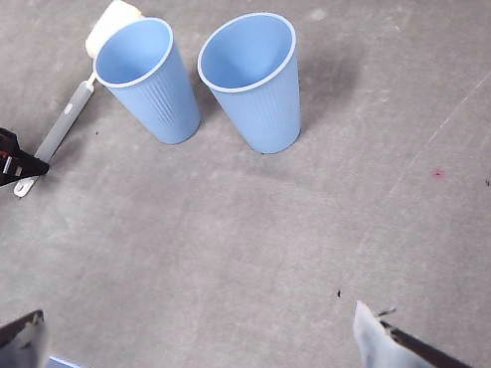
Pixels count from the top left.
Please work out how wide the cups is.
approx. 7.3 cm

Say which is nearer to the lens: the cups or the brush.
the cups

